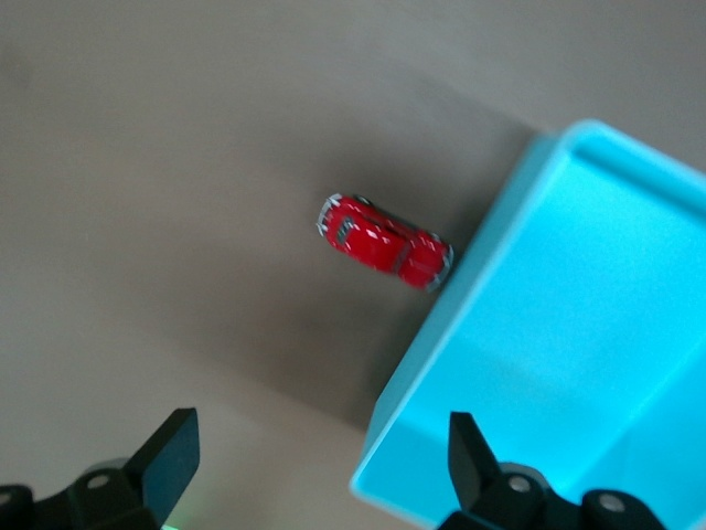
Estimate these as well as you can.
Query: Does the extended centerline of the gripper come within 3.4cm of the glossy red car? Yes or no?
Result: No.
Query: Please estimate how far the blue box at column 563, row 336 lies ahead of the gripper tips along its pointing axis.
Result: About 21.6cm, forward only.
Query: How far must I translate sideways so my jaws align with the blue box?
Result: For the blue box: 20.0cm right.
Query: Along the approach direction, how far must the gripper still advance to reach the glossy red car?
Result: Looks like 18.1cm.
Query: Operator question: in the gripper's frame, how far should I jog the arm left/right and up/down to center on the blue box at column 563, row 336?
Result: It's 20.0cm right and 2.8cm down.
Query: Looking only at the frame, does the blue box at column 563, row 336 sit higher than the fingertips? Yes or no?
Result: Yes.
